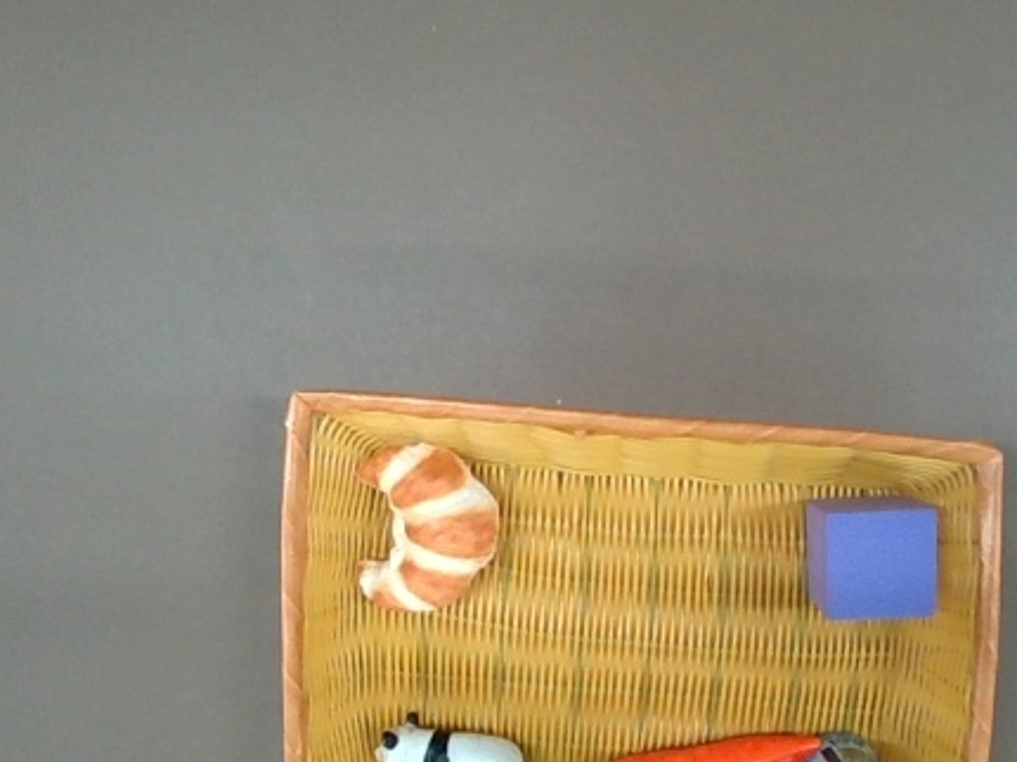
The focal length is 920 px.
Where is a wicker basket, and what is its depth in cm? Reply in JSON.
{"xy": [642, 616], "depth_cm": 57.0}
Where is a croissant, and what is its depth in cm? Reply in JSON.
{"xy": [448, 521], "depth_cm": 51.8}
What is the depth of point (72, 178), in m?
0.554
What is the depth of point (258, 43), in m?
0.546
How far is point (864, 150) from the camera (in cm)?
54.7
